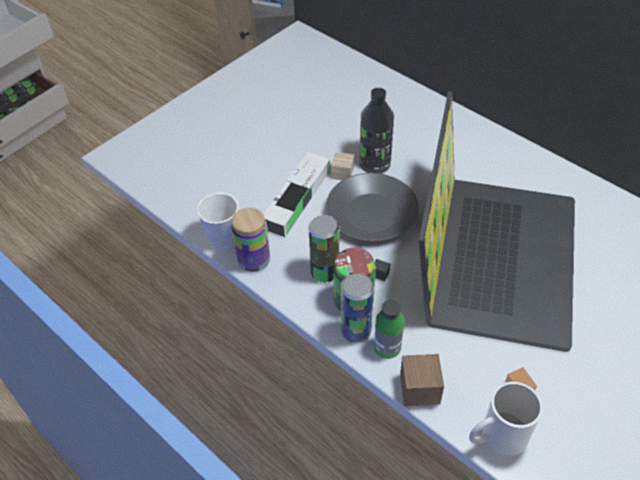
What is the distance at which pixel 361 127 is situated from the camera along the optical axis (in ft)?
4.76

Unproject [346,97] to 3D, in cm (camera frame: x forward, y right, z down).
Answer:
(168.2, 6.0, -32.5)

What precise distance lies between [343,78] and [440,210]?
570 mm

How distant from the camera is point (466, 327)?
1263 millimetres

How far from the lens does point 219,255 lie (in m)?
1.39

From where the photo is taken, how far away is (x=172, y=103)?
1.68 meters

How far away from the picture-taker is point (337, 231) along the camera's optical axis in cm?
125.3

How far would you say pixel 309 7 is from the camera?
1.82 metres

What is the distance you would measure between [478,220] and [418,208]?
11.9cm

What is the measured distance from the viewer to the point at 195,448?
0.65m

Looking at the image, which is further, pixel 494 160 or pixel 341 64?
pixel 341 64

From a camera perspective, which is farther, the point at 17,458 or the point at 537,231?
the point at 17,458

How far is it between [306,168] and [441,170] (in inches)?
12.92

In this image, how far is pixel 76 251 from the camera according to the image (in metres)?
2.35

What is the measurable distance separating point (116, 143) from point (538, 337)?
0.96m

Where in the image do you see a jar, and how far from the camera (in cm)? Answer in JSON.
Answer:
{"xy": [251, 239], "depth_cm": 128.8}

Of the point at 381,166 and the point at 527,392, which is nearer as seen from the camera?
the point at 527,392

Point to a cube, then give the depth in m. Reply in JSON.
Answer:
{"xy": [342, 166], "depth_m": 1.482}

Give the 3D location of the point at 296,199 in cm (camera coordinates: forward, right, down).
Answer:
(143.1, -4.6, -7.9)
